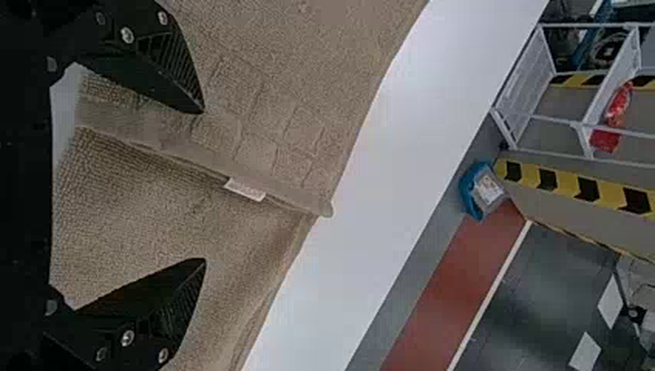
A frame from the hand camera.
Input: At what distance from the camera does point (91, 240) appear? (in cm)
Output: 19.0
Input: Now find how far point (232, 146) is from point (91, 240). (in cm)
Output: 9.6
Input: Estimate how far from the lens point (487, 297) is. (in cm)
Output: 249.9
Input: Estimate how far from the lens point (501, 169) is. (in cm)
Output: 201.4
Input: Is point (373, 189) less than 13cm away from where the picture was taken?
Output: no
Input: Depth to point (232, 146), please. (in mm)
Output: 218
